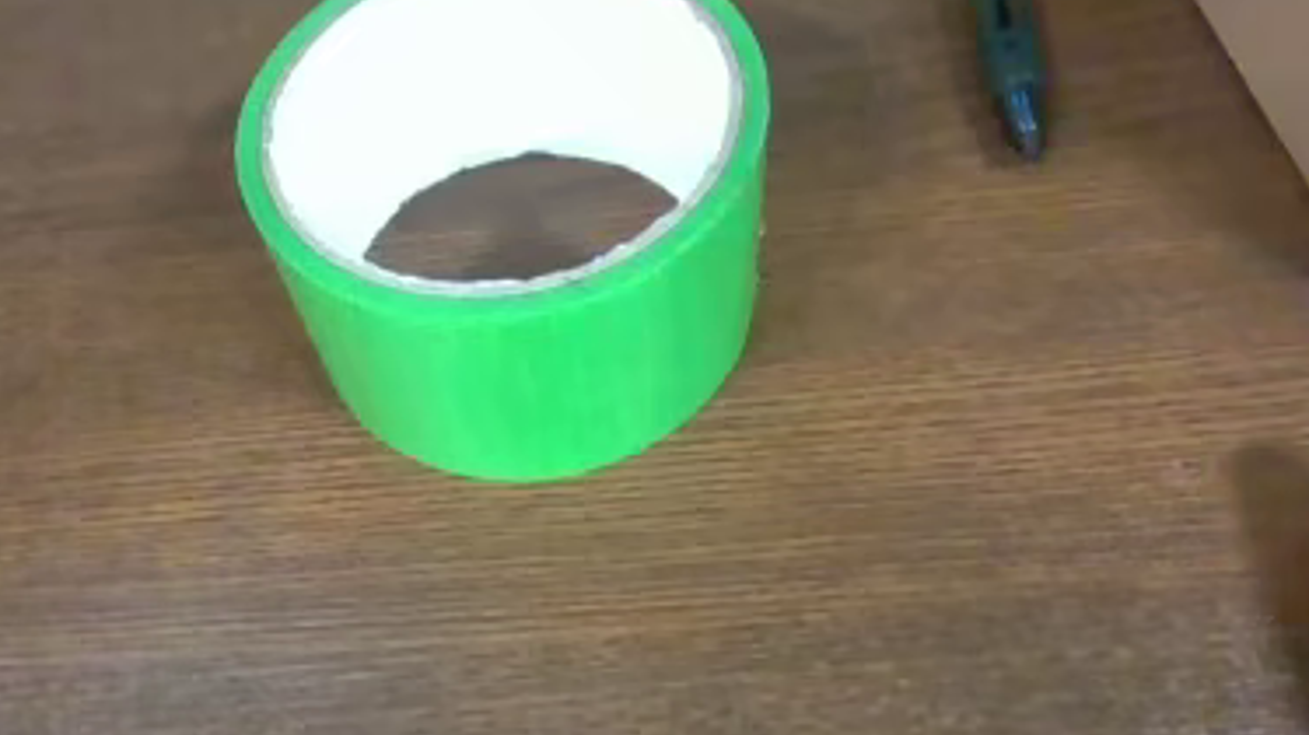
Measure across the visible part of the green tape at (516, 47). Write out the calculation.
Physical size ~ 8.1 cm
Opposite edges: (246, 206), (757, 206)
Size in pixels = 757 - 246 = 511 px
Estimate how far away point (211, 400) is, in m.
0.229
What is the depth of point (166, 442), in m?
0.225
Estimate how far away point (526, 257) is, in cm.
23.6
